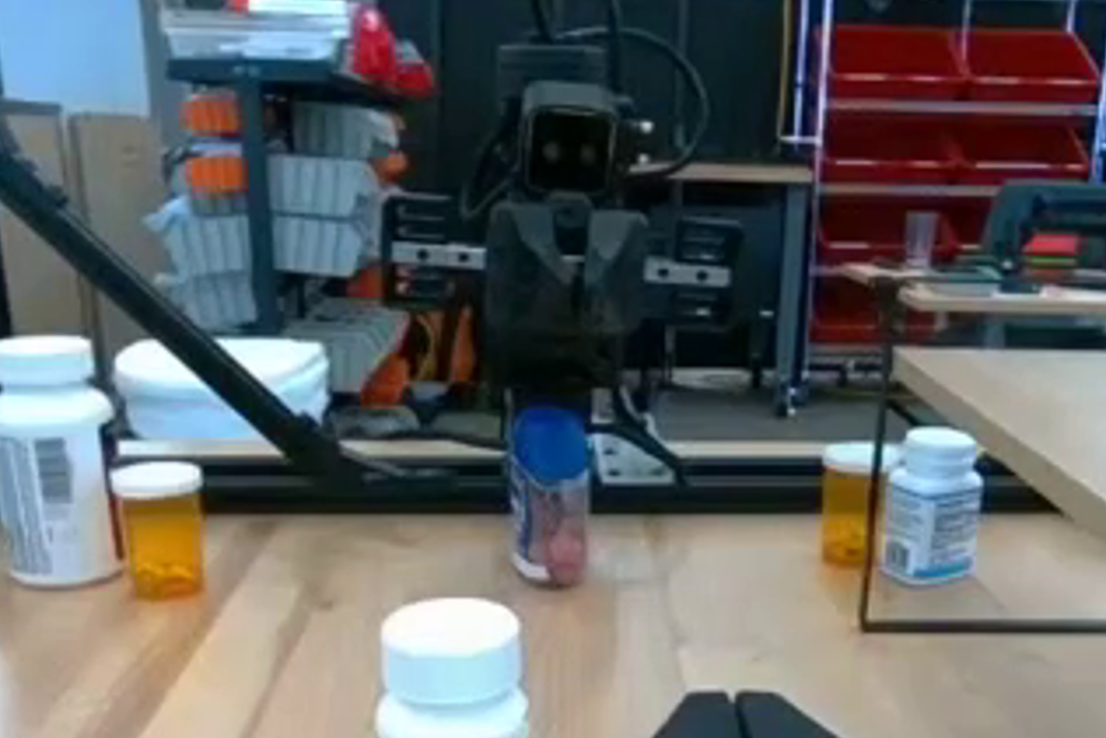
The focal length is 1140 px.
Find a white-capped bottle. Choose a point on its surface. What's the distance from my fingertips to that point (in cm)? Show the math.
Where the fingertips would meet: at (727, 733), depth: about 10.9 cm
White-capped bottle: at (47, 414), depth: about 58.3 cm
Forward = object depth - fingertip depth = 58.3 - 10.9 = 47.4 cm
Right of the fingertips: about -30.6 cm
Down from the fingertips: about -8.4 cm
Total distance = sqrt(forward^2 + right^2 + down^2) = sqrt(47.4^2 + (-30.6)^2 + (-8.4)^2) = 57.0 cm
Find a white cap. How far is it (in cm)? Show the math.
Pixel: (446, 638)
Opposite edges: (383, 652), (519, 652)
Span in the image = 519 - 383 = 136 px
Real span: about 4.2 cm
Depth = focal length * real span / span in the image = 1140 * 4.2 / 136 = 35.2 cm
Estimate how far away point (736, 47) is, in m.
4.041
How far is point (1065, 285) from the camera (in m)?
2.617
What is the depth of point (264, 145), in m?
2.516
